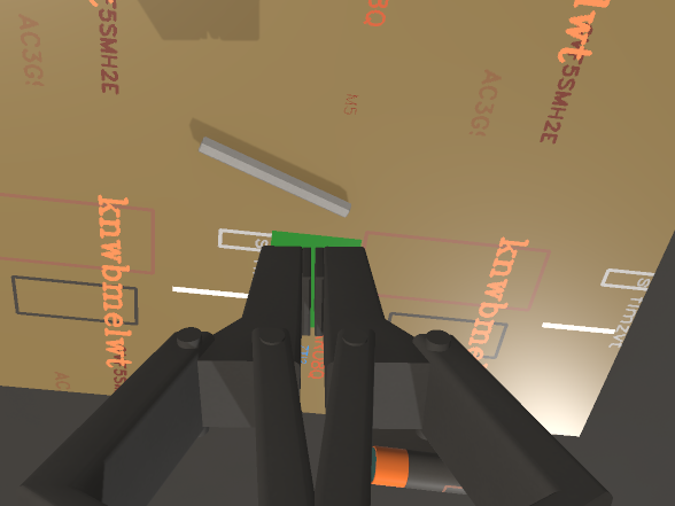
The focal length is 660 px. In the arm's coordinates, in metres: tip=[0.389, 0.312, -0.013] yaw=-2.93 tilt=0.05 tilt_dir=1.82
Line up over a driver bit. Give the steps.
Driver bit: pixel (273, 177)
Spot straight below the gripper: (312, 203)
Offset right in the picture: about -0.011 m
Offset up in the picture: about 0.010 m
Picture right, in the arm's axes = (cos(yaw), sin(yaw)) = (cos(-2.93), sin(-2.93)) = (-0.978, -0.210)
Picture up, in the arm's axes = (-sin(yaw), cos(yaw)) = (0.210, -0.978)
Move = offset right * picture right + offset up * picture up = -0.011 * (-0.978, -0.210) + 0.010 * (0.210, -0.978) = (0.013, -0.007) m
Goal = tip + move = (0.389, 0.312) + (0.013, -0.007) = (0.402, 0.305) m
Distance to move = sqrt(0.013^2 + (-0.007)^2) = 0.015 m
Lined up before moving (within 0.02 m)? 0.015 < 0.02, so yes
